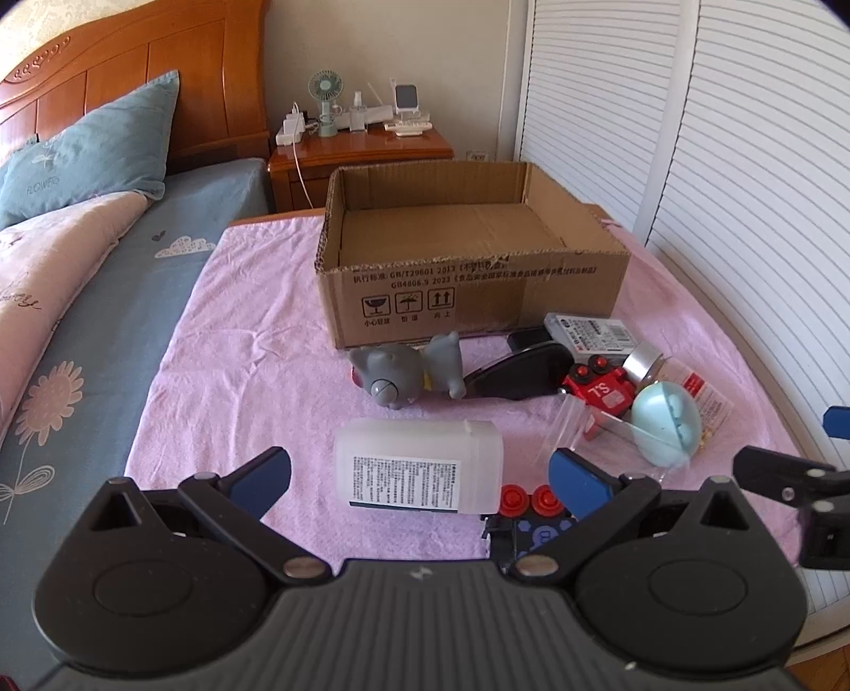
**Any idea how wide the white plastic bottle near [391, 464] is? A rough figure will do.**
0.05 m

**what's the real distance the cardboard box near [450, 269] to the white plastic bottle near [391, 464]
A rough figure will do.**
0.15 m

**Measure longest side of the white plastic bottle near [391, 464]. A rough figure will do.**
0.08 m

